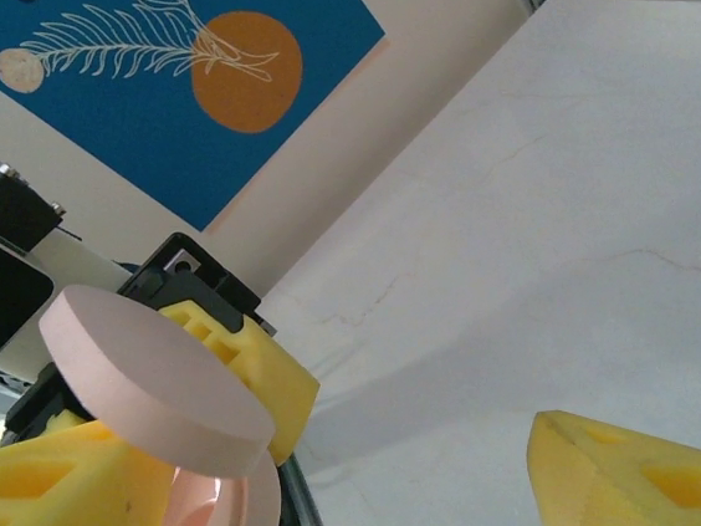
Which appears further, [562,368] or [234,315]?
[562,368]

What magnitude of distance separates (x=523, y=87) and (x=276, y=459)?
0.666 metres

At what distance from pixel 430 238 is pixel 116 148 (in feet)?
1.436

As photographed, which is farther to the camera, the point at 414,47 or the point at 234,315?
the point at 414,47

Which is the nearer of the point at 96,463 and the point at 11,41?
the point at 96,463

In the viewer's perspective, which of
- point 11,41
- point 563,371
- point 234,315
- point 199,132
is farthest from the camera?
point 199,132

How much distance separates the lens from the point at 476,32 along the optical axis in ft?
2.574

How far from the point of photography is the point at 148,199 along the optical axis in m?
0.699

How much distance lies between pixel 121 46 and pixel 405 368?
524 millimetres

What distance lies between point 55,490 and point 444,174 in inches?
25.52

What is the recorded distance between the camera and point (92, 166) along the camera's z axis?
648 mm

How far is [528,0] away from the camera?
78.2 centimetres

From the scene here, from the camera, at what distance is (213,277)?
198 mm

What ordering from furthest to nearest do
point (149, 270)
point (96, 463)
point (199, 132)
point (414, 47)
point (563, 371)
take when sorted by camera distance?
point (414, 47) → point (199, 132) → point (563, 371) → point (149, 270) → point (96, 463)

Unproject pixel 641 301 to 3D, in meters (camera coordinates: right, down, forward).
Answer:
(0.252, 0.033, 0.421)

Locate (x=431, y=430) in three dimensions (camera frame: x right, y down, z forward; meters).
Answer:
(0.080, 0.164, 0.480)

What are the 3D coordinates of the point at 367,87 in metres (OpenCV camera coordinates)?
(0.026, -0.273, 0.752)

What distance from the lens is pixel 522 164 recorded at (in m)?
0.591

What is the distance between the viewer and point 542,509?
90mm

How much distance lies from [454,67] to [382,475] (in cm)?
63.2

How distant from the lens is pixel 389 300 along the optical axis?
609 mm

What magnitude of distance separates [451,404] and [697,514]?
1.442 ft

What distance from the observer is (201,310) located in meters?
0.147
